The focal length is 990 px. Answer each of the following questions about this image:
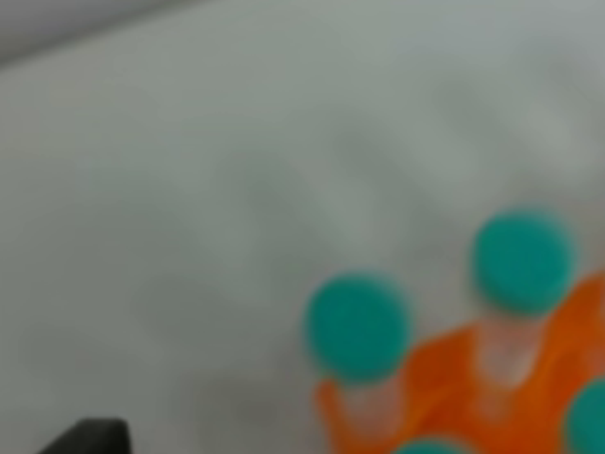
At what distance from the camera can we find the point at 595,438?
6.86 inches

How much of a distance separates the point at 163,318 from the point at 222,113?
0.080 m

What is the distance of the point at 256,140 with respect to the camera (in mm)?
351

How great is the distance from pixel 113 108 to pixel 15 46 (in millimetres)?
46

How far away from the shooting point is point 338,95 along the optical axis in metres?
0.357

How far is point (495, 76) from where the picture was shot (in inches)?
14.01

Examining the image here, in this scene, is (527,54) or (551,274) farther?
(527,54)

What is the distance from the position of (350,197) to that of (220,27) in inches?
3.49

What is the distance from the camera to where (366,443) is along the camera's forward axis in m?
0.283

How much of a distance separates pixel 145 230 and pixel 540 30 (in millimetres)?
160

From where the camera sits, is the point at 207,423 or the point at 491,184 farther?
the point at 491,184

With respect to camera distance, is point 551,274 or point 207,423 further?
point 207,423

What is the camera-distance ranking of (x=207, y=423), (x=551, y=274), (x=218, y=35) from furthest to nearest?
1. (x=218, y=35)
2. (x=207, y=423)
3. (x=551, y=274)

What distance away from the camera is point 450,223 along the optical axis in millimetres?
329

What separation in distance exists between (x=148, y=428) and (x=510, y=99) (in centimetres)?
16.7

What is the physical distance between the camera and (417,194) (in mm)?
335

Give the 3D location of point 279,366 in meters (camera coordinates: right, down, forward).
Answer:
(-0.007, 0.043, 0.308)

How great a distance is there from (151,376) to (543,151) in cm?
15.1

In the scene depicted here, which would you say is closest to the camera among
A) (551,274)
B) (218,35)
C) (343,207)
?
(551,274)

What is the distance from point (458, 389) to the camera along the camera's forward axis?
10.74 inches

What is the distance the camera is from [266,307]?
0.319 metres

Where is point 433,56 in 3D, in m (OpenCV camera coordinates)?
(0.048, -0.062, 0.362)

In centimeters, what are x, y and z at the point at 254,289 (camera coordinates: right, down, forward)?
(-1.5, 2.0, 32.2)
